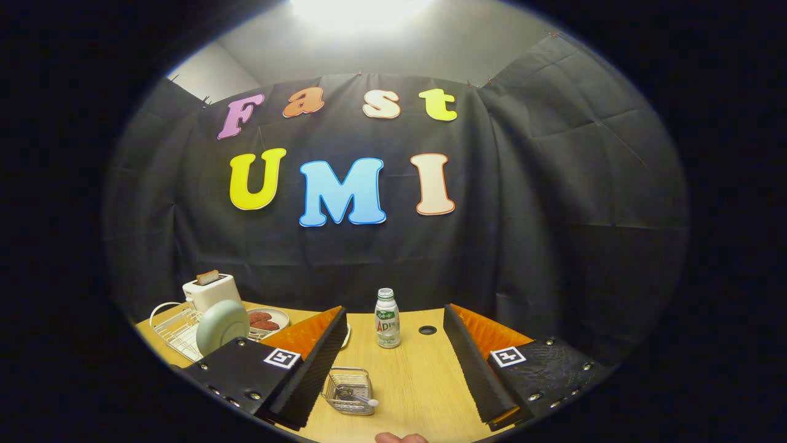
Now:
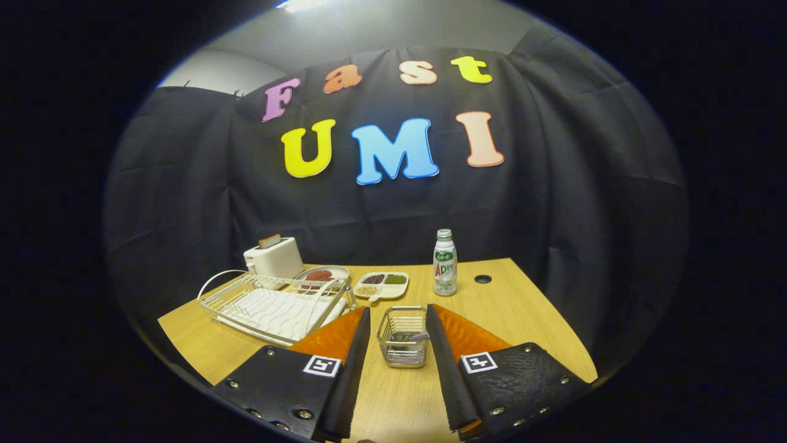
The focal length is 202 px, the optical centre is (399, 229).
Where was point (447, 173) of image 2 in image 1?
[394, 220]
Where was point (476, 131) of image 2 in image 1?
[430, 176]
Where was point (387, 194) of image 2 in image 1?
[330, 238]
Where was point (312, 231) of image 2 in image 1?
[251, 268]
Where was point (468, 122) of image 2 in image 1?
[423, 166]
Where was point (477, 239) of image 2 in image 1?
[421, 288]
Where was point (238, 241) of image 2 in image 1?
[180, 265]
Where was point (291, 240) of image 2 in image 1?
[230, 278]
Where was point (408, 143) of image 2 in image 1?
[357, 185]
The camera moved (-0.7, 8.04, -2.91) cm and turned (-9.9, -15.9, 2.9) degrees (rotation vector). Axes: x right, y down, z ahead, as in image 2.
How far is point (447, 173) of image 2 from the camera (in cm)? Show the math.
Same point in image 1: (394, 220)
Lens distortion: too large to triangulate
Depth ~ 77.3 cm
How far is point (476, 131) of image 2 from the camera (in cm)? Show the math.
Same point in image 1: (430, 176)
Lens distortion: too large to triangulate
Depth ~ 71.6 cm
